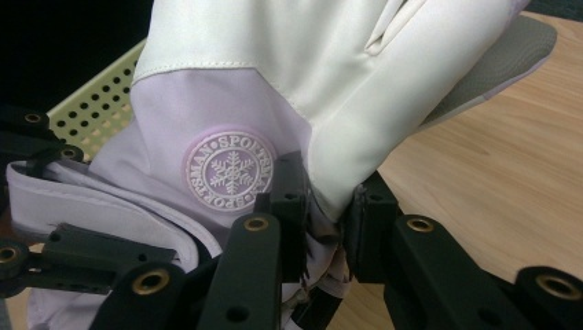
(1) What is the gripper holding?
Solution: It is holding a white and lavender glove.
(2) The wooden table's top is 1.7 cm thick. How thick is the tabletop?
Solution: 1.7 cm
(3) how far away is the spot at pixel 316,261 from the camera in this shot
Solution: 9.0 centimeters.
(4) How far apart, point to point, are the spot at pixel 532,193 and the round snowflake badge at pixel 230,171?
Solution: 25.3 centimeters.
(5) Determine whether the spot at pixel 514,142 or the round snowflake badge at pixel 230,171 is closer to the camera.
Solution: The round snowflake badge at pixel 230,171.
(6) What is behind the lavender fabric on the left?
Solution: A pale yellow-green basket with round holes is behind it.
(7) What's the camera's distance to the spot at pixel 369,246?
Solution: 7.8 centimeters.
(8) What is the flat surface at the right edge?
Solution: It is a light wood-grain surface, like a tabletop.
